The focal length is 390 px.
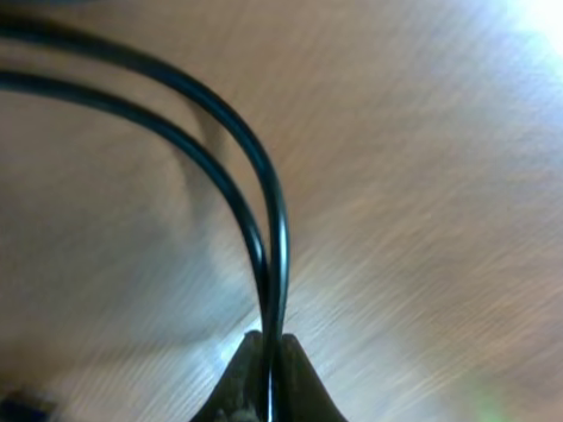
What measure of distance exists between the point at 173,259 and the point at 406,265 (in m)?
0.06

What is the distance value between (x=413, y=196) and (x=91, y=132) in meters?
0.08

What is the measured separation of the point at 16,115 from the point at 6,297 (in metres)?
0.06

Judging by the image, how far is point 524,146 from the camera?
8.7 cm

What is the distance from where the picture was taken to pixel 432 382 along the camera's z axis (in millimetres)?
140

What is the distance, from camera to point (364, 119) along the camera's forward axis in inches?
3.24

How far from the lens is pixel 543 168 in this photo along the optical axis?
0.295 ft

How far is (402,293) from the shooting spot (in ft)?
0.37

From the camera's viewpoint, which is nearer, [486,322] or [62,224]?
[62,224]

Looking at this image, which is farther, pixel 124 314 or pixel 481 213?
pixel 124 314

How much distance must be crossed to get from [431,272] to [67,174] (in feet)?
0.32

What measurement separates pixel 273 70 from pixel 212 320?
0.256ft

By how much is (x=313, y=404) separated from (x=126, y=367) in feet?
0.33

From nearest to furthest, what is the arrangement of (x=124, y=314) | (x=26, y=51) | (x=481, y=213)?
(x=26, y=51), (x=481, y=213), (x=124, y=314)

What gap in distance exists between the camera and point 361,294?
0.371 feet

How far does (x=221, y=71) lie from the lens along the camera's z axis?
3.00 inches

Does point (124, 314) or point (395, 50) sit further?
point (124, 314)

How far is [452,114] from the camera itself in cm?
8.2

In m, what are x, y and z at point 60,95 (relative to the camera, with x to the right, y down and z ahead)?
(-0.046, -0.024, 0.078)

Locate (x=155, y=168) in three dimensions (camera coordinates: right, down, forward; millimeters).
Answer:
(-29, -10, 88)

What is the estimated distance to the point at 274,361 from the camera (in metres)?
0.08

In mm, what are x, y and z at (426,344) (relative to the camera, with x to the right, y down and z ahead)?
(48, 44, 127)

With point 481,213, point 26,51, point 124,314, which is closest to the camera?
point 26,51
